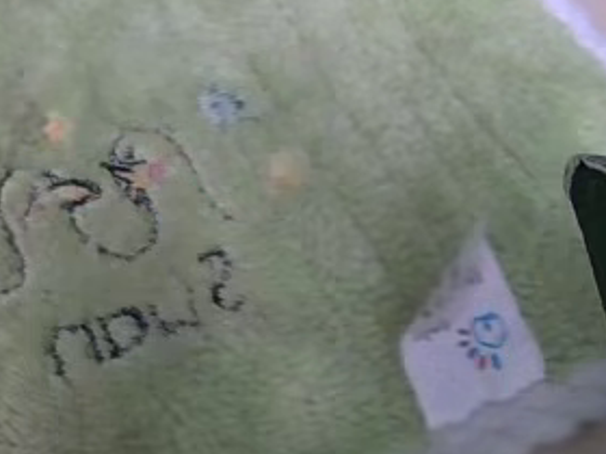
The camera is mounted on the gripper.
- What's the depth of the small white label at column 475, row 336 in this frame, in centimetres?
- The depth is 15.5cm.
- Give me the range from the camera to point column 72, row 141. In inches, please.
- Maybe 6.6in.
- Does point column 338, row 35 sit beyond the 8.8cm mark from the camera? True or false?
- true
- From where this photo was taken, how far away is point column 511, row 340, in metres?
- Roughly 0.155m.
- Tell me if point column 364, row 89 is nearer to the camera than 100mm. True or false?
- false
